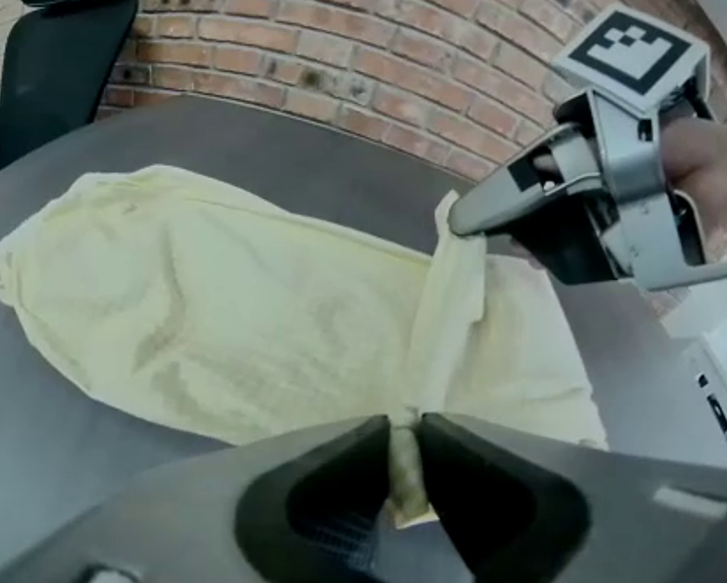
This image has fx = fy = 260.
Looking from the camera, how much further away is the spot at x=206, y=80 than the spot at x=597, y=85, in centimetres?
Answer: 37.8
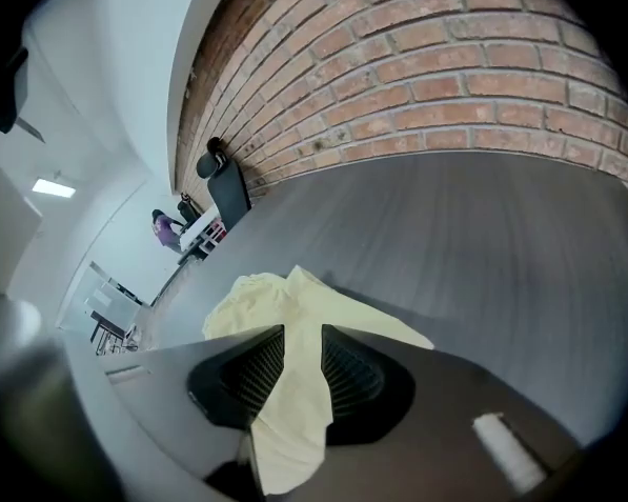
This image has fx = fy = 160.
Looking from the camera, how much further away is the spot at x=274, y=212 than the spot at x=423, y=189, in centimetres?
Answer: 24.1
